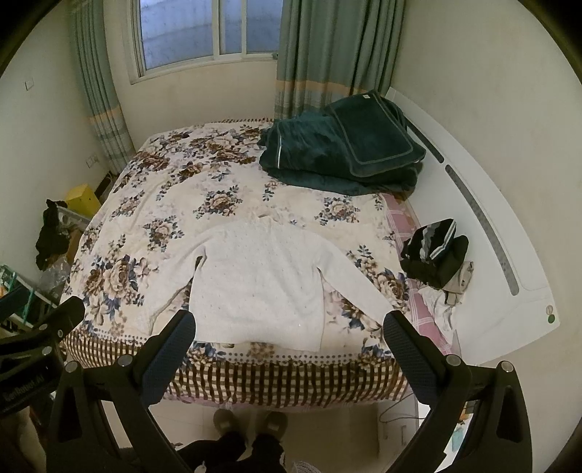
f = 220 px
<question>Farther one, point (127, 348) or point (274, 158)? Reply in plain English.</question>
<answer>The farther one is point (274, 158).</answer>
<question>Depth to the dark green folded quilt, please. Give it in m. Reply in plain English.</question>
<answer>1.057 meters.</answer>
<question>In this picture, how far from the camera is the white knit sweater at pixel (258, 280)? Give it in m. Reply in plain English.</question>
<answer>Depth: 0.795 meters.</answer>
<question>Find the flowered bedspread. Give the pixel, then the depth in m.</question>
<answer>(152, 218), 0.932 meters</answer>
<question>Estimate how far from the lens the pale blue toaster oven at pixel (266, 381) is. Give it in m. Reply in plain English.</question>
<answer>I don't see any pale blue toaster oven in this image.</answer>
